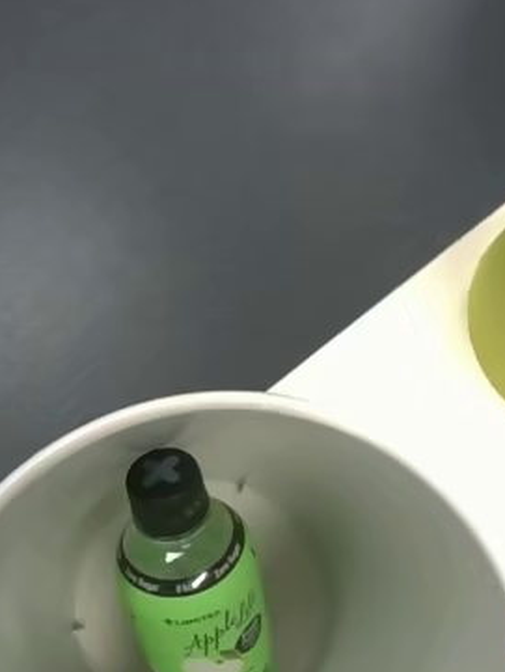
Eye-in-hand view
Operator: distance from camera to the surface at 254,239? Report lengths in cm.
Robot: 126.0 centimeters
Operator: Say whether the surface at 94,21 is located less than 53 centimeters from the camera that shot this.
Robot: No
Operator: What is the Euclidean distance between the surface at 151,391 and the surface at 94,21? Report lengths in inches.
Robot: 25.9 inches
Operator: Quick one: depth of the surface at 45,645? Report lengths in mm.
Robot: 365 millimeters
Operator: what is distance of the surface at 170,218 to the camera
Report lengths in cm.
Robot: 125.7 centimeters
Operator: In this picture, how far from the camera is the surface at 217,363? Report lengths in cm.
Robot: 120.9 centimeters
